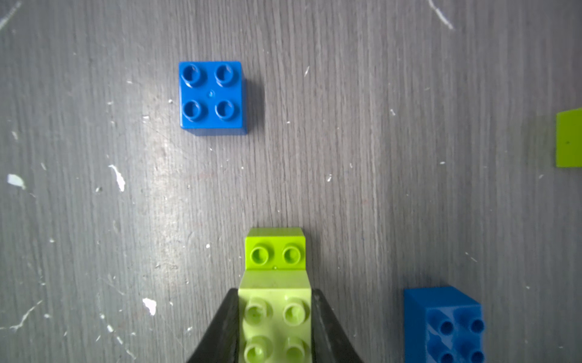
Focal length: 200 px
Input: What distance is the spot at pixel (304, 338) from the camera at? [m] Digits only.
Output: 0.085
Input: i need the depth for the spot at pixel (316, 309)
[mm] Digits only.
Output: 78
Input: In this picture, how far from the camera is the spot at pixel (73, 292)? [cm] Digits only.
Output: 12.5
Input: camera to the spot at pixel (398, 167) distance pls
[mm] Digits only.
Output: 124
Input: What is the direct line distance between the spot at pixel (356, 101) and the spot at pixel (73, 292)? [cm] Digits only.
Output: 20.4
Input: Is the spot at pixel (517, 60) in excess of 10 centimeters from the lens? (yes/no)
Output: Yes
